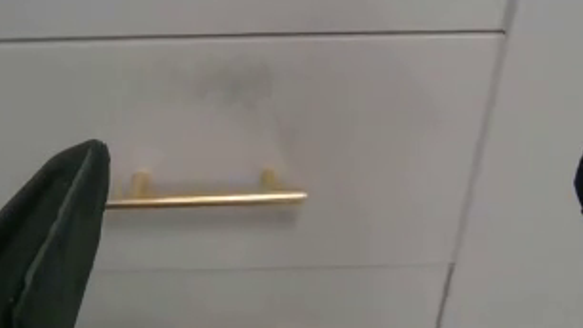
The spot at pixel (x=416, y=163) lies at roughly 48.4 cm from the camera.
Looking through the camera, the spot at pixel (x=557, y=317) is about 64.7 cm away.
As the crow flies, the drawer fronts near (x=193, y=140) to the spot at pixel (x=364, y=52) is 14.1 cm.
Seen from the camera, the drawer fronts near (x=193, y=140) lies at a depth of 45.9 cm.
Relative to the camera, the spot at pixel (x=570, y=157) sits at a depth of 49.0 cm.
